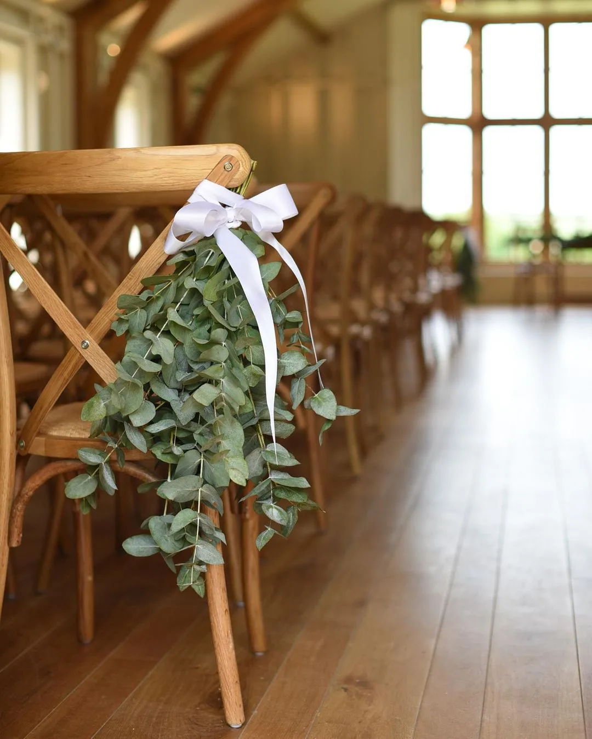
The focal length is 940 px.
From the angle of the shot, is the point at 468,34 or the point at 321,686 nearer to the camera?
the point at 321,686

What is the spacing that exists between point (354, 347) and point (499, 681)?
238 cm

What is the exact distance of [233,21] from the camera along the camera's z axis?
9.76 meters

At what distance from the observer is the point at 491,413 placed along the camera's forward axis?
4426 millimetres

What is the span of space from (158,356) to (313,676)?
67cm

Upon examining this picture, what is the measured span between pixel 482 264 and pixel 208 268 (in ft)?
39.6

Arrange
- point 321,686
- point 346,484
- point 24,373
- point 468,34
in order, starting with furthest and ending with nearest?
point 468,34, point 346,484, point 24,373, point 321,686

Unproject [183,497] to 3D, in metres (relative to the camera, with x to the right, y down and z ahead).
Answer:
(-0.17, 0.19, 1.39)

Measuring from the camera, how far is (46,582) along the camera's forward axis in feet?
6.91

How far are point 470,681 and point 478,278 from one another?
10.9 meters

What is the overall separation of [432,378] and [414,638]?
12.6 ft

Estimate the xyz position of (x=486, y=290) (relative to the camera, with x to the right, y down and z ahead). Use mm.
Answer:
(2625, -1095, 12914)

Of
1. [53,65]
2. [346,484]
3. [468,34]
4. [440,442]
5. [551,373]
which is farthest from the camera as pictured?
[468,34]

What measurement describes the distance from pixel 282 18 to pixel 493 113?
3.44 m

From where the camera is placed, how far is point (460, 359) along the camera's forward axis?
6.57 m

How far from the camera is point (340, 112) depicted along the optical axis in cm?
1238

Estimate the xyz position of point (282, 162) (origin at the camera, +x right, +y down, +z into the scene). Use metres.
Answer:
(-0.18, -2.75, 12.45)

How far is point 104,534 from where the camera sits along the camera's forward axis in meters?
2.55

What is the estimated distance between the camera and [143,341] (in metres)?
1.39

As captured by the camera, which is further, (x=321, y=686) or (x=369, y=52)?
(x=369, y=52)

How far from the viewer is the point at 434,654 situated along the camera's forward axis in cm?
176

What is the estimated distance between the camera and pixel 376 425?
3994 millimetres
